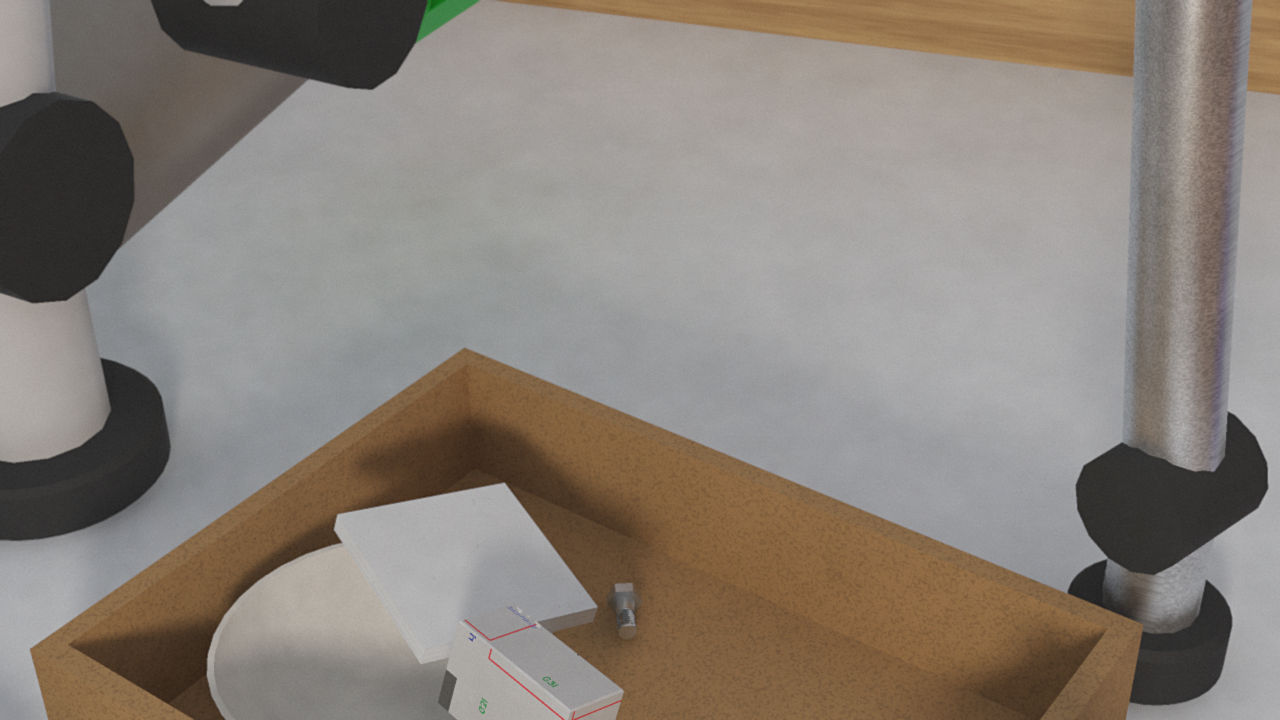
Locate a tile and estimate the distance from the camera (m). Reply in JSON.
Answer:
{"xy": [460, 565], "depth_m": 0.859}

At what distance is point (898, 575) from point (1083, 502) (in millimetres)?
95

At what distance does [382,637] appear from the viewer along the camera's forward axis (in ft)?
2.991

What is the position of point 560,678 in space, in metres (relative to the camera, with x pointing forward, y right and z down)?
(0.762, -0.033, 0.132)

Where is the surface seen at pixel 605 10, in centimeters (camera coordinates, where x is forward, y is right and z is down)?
(159.9, -3.0, -30.5)

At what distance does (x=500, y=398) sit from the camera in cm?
100.5

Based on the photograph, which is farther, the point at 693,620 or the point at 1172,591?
the point at 693,620

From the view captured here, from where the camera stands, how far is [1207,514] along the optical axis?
829mm

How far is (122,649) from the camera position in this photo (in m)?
0.853

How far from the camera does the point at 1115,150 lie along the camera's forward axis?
54.07 inches

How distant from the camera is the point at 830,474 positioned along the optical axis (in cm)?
104.4

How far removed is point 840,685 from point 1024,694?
0.088m

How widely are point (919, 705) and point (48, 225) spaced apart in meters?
0.495

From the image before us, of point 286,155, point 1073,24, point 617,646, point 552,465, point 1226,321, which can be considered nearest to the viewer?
point 1226,321

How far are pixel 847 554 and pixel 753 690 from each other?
0.265 ft

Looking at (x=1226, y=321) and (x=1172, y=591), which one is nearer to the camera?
(x=1226, y=321)

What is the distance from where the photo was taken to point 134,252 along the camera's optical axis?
4.147 ft

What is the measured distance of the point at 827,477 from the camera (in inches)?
41.01
